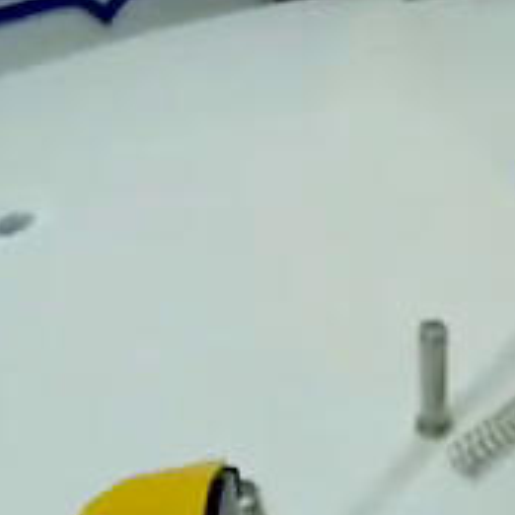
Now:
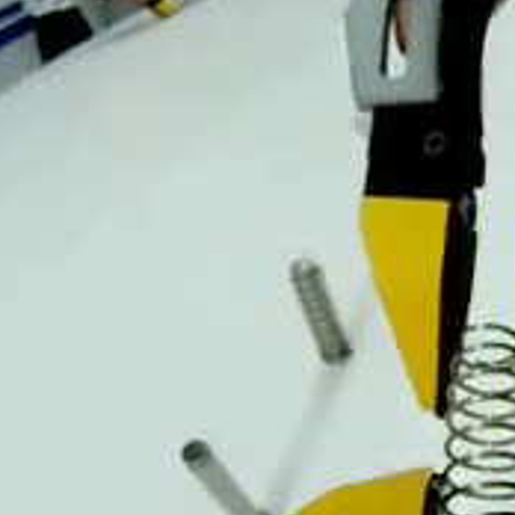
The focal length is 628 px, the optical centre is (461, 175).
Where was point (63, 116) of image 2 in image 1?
[301, 50]
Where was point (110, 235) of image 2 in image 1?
[341, 159]
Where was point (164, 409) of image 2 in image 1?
[370, 309]
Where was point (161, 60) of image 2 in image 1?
[404, 34]
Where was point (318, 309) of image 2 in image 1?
out of view
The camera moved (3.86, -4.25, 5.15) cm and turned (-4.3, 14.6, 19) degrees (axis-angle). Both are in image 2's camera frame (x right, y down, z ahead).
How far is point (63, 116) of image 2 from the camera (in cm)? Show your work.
Same point in image 1: (301, 50)
Lens distortion: too large to triangulate
Estimated depth ~ 73.2 cm
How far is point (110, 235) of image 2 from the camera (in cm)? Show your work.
Same point in image 1: (341, 159)
Lens distortion: too large to triangulate
Estimated depth ~ 43.9 cm
